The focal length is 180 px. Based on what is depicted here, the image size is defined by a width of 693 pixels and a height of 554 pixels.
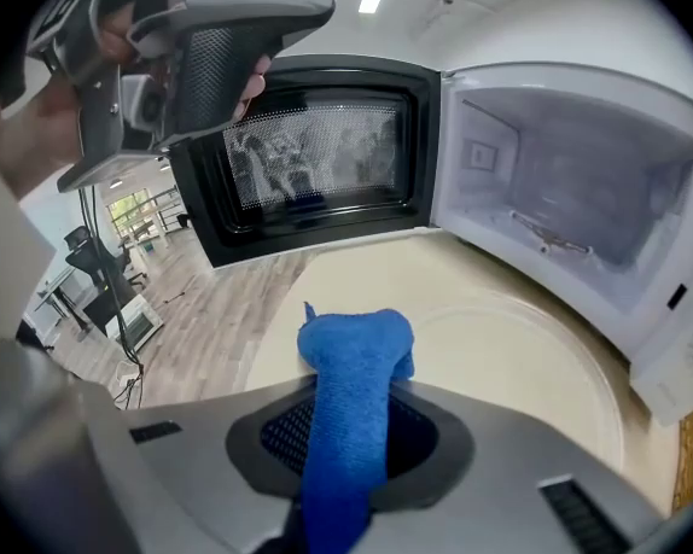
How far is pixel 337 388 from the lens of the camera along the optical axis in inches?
3.05

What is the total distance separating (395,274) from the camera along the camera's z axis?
0.21 metres

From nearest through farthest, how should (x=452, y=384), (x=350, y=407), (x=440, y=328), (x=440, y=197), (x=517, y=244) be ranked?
(x=350, y=407) < (x=452, y=384) < (x=440, y=328) < (x=517, y=244) < (x=440, y=197)

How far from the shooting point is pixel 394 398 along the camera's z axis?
0.08m

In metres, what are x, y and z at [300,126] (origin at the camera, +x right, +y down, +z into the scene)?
(-0.056, -0.180, 0.180)

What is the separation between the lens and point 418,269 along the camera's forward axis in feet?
0.72

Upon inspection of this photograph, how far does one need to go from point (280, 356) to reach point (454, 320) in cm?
15.8

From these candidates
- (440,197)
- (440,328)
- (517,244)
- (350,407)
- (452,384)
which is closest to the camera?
(350,407)

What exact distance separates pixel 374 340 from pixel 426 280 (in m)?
0.14

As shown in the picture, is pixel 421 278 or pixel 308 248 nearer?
pixel 421 278

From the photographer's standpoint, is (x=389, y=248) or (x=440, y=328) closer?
(x=440, y=328)

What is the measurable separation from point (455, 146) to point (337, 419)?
33.2 centimetres

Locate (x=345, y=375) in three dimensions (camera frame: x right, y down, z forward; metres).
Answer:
(0.000, 0.047, 0.080)

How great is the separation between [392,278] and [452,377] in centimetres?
12.3

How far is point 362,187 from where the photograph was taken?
0.779 ft

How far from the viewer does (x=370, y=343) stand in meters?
0.09

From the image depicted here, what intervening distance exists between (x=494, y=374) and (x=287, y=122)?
32.2 centimetres

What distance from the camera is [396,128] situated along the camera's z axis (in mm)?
201

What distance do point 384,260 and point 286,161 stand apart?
17.8cm

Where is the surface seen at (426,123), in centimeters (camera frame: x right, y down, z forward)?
(10.6, -20.8, 19.3)

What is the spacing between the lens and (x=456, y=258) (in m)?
0.23

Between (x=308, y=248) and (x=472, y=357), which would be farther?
(x=308, y=248)

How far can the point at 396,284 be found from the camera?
0.655ft
